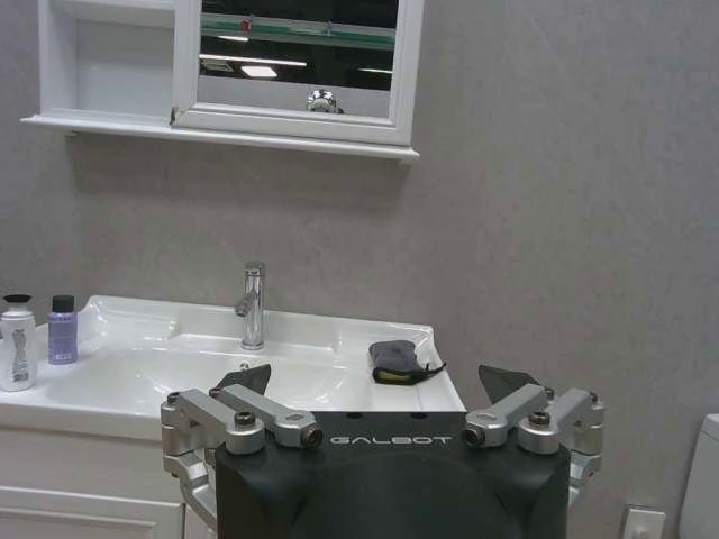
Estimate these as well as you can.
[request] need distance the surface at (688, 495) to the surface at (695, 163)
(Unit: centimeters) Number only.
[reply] 80.0
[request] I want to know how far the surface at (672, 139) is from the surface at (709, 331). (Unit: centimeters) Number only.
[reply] 46.1
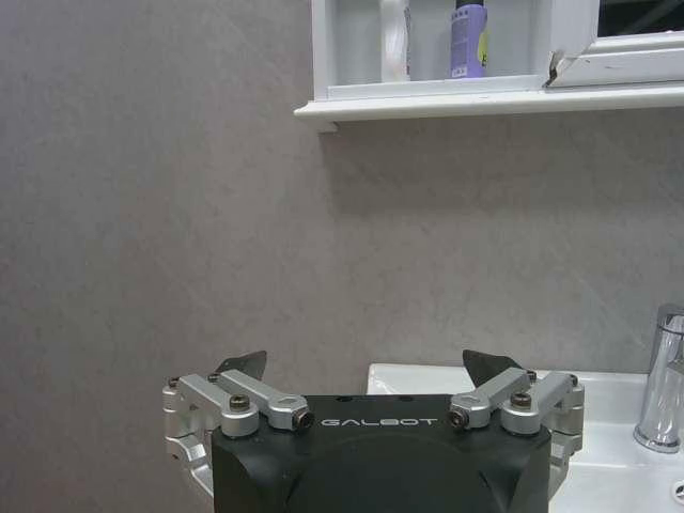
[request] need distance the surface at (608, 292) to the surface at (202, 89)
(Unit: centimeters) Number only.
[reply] 68.4
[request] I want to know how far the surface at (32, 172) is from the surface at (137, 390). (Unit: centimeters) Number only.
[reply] 42.8
